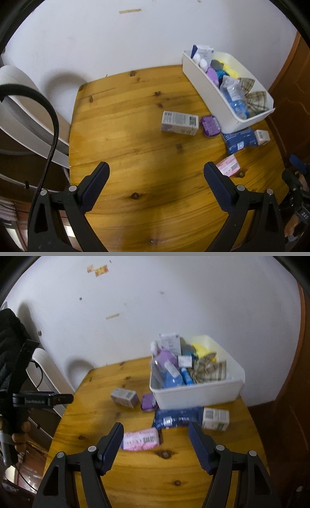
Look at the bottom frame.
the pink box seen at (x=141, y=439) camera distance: 249 mm
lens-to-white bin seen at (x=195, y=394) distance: 272 mm
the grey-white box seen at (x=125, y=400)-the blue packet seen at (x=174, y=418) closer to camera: The blue packet
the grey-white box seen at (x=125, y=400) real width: 53 mm
